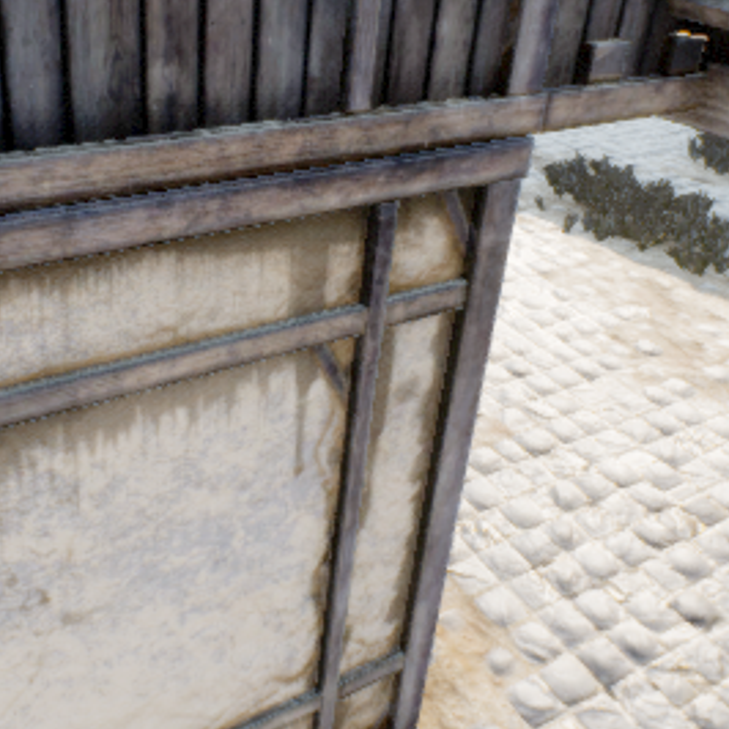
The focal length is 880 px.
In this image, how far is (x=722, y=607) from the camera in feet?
17.7

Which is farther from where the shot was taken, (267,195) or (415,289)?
(415,289)

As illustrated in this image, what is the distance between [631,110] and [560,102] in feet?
1.18

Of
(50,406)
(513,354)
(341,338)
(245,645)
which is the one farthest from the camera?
(513,354)

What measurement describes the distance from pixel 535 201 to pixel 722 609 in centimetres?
557

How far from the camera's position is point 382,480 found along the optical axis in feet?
10.9

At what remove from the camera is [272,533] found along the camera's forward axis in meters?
3.12

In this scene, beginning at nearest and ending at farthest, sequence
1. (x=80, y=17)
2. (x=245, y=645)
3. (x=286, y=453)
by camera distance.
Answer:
(x=80, y=17), (x=286, y=453), (x=245, y=645)

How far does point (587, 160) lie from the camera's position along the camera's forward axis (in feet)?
38.0

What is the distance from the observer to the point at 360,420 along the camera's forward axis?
119 inches

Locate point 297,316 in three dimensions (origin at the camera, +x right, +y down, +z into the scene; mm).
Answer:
(-212, -157, 2657)

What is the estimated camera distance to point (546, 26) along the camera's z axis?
260 centimetres

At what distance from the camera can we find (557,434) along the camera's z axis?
258 inches

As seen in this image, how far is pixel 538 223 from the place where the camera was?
969 centimetres

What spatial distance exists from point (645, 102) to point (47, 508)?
92.1 inches

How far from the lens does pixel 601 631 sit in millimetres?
5148

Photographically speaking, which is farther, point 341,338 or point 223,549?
point 223,549

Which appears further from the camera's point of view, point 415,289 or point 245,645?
point 245,645

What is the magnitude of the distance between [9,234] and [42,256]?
10 cm

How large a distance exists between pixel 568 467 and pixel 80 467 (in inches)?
172

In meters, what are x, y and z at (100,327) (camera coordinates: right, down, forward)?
(-0.71, -0.11, 2.28)

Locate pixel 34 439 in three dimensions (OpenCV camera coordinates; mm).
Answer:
(-899, 194, 2350)

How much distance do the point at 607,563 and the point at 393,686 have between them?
1970mm
